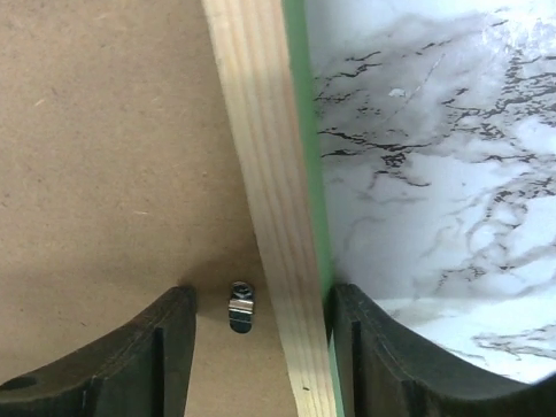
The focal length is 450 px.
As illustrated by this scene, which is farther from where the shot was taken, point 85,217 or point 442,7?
point 85,217

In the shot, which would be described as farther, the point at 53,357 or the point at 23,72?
the point at 53,357

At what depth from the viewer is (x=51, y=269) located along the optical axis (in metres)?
0.155

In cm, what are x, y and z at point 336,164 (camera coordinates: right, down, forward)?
(1.6, -1.2, 12.2)

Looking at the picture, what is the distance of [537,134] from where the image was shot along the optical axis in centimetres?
10.6

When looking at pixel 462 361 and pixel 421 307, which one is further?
pixel 421 307

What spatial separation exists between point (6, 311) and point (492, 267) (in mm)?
177

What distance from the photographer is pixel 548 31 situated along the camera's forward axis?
9.4 centimetres

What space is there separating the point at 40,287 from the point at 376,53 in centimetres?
13.9

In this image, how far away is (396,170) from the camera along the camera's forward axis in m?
0.120

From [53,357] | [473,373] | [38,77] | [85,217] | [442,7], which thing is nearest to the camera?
[473,373]

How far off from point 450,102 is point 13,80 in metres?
0.110

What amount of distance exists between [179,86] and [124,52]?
15mm

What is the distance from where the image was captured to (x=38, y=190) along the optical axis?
0.446ft

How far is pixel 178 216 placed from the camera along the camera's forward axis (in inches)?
5.21

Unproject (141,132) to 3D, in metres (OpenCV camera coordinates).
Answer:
(-0.035, -0.020, 0.119)

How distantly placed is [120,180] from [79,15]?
0.043 meters

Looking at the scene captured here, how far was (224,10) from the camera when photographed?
96 mm

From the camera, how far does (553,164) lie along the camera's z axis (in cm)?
11.0

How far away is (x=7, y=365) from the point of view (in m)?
0.200

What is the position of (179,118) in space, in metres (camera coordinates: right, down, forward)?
(-0.025, -0.022, 0.115)

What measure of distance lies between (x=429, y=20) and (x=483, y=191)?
0.047 m

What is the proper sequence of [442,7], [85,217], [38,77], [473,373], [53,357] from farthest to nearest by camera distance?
[53,357] → [85,217] → [38,77] → [442,7] → [473,373]
